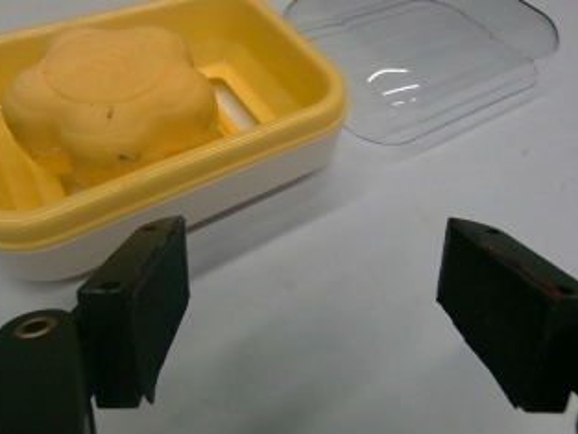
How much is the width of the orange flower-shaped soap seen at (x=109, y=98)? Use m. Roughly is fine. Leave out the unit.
0.06

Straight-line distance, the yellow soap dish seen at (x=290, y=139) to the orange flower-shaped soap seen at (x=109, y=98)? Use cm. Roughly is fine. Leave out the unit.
6

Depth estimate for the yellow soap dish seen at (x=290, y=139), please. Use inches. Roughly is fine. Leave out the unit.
5

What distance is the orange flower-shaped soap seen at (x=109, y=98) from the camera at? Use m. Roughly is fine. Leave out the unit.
0.12

